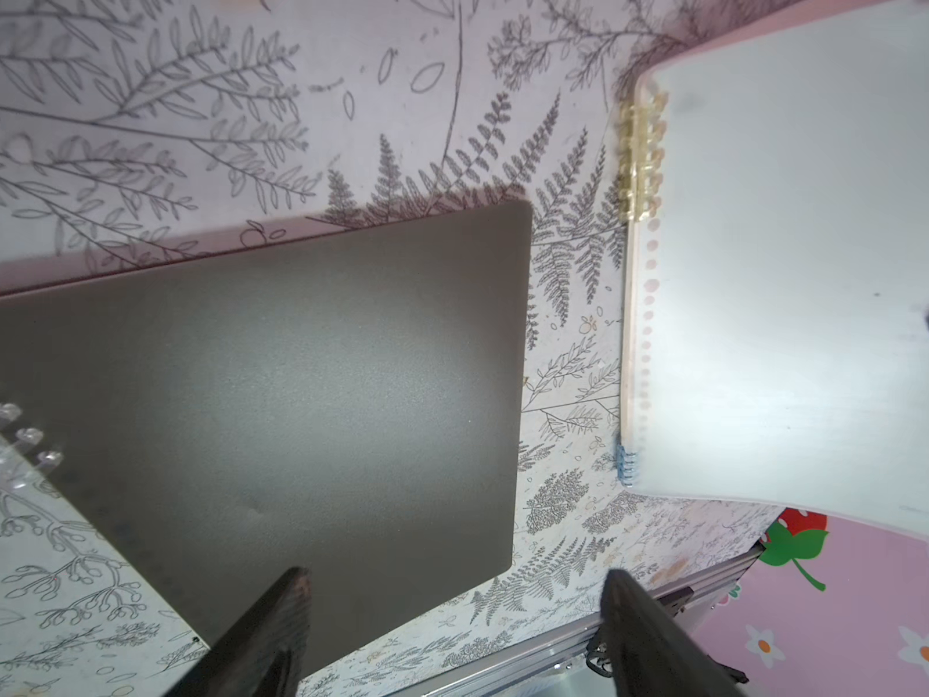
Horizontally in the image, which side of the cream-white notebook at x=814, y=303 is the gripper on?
Left
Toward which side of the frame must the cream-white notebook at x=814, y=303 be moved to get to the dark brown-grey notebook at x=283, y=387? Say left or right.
Left
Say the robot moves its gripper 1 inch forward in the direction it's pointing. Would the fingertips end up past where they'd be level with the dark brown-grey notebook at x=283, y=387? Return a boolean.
False
